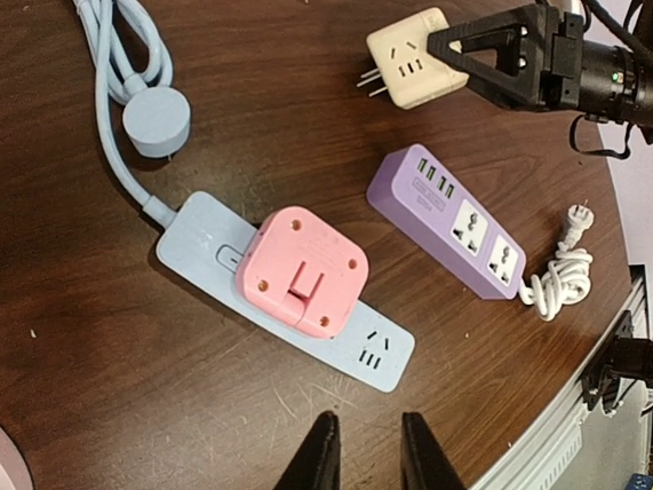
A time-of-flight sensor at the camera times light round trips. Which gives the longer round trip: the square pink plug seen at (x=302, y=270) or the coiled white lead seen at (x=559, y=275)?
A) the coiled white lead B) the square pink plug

A) the coiled white lead

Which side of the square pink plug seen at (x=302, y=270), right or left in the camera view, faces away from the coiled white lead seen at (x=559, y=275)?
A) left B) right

A) left

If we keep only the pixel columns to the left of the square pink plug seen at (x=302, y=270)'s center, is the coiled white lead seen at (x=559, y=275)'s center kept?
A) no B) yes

A) no

